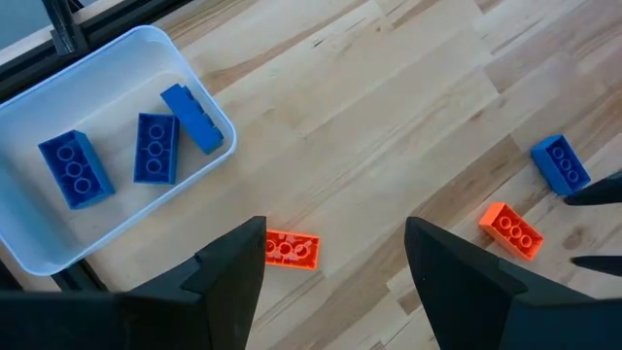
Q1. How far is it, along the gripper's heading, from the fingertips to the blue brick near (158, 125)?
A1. approx. 189 millimetres

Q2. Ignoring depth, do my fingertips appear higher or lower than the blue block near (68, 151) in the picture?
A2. lower

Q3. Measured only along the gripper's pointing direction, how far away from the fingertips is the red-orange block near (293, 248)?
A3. approx. 167 millimetres

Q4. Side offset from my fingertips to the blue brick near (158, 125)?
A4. left 152 millimetres

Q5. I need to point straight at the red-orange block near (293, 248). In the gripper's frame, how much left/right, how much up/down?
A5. left 30 millimetres and down 113 millimetres

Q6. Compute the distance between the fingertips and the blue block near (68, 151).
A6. approx. 288 millimetres

